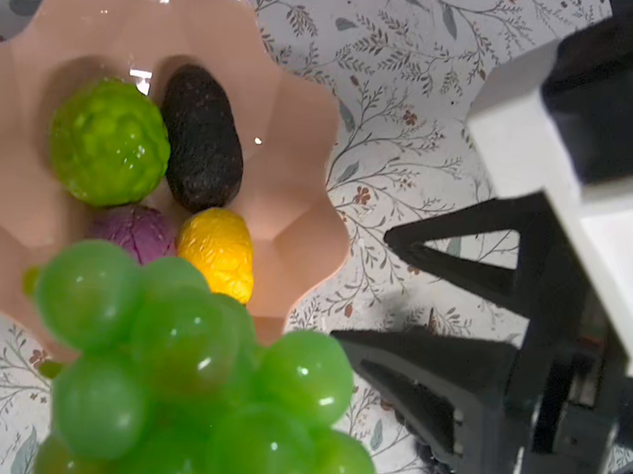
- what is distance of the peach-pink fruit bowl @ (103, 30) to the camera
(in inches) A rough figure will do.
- 12 in
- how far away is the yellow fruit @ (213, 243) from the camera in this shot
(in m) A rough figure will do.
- 0.30 m
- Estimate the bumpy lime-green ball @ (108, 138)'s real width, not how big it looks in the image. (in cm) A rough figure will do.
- 7 cm
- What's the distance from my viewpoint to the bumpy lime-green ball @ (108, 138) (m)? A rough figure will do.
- 0.27 m
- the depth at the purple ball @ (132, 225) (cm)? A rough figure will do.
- 28 cm
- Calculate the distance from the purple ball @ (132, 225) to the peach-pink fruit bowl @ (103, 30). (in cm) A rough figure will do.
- 13 cm
